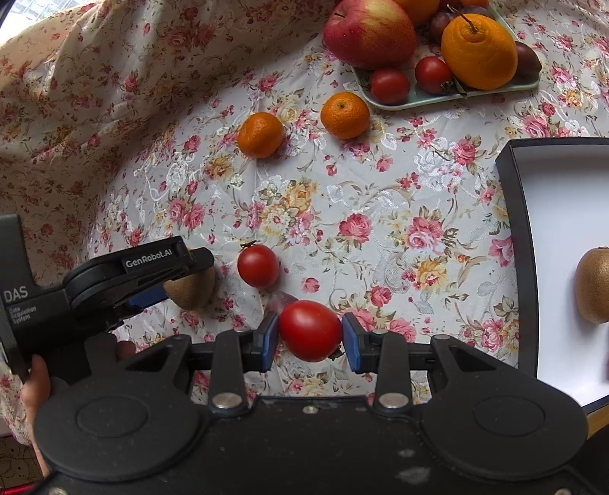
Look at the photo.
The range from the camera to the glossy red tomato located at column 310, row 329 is 0.121m.
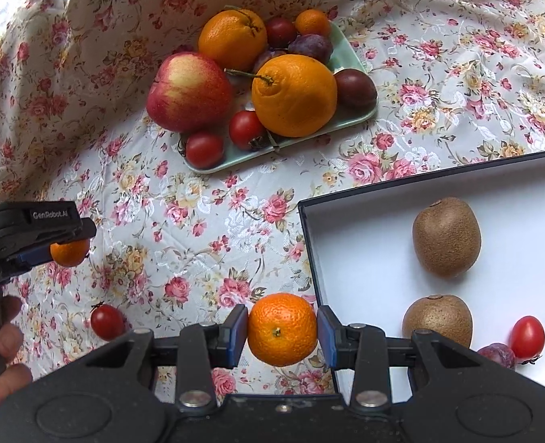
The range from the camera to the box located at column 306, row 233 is 0.200m.
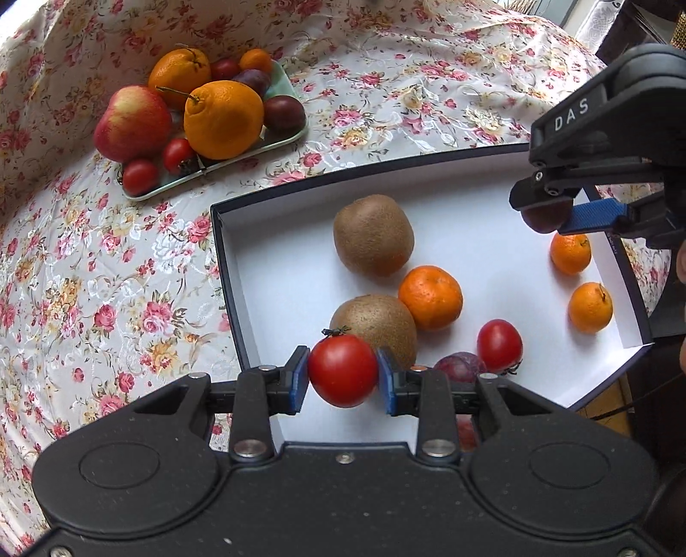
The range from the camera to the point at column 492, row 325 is 0.201m.
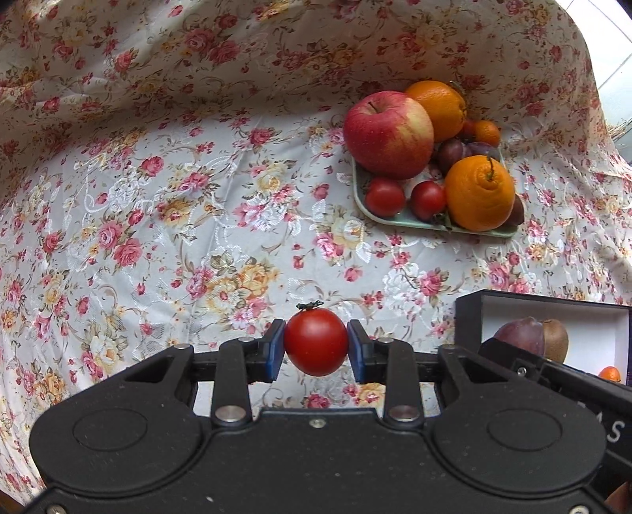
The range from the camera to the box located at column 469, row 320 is 0.206m.
